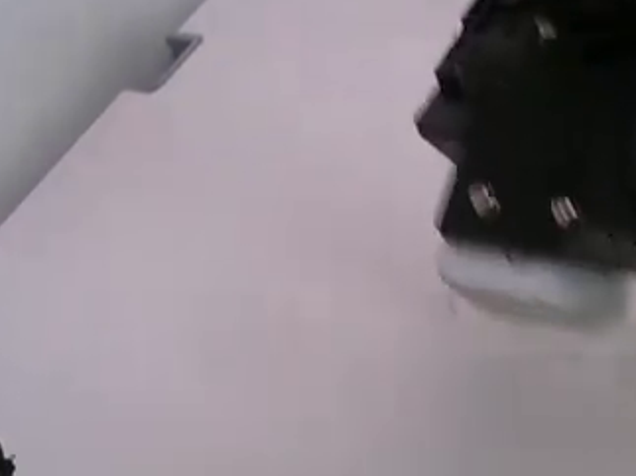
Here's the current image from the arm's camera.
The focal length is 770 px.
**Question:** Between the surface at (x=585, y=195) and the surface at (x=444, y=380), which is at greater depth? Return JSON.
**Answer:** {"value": "surface at (x=444, y=380)"}

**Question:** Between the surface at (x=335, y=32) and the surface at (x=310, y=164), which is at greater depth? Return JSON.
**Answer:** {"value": "surface at (x=335, y=32)"}

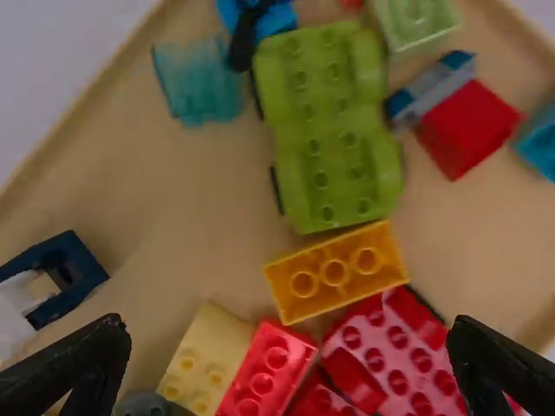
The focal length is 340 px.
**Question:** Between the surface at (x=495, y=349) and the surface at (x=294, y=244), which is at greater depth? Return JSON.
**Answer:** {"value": "surface at (x=294, y=244)"}

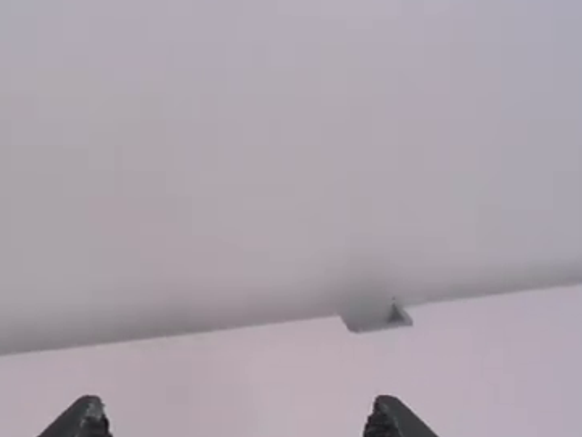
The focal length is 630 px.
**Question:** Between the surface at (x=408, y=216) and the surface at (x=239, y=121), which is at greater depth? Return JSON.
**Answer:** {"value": "surface at (x=408, y=216)"}

